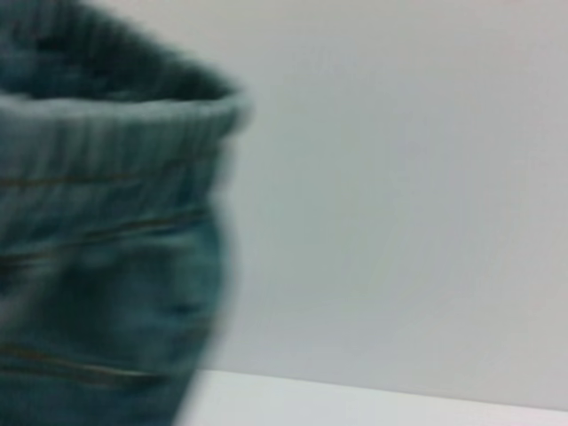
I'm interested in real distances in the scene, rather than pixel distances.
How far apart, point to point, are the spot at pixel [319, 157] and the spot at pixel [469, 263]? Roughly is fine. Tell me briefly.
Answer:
roughly 11 cm
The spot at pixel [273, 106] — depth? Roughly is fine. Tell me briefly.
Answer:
Around 32 cm.
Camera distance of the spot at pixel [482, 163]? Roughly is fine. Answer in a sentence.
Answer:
It's about 30 cm away.
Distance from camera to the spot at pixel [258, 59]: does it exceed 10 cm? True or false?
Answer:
true
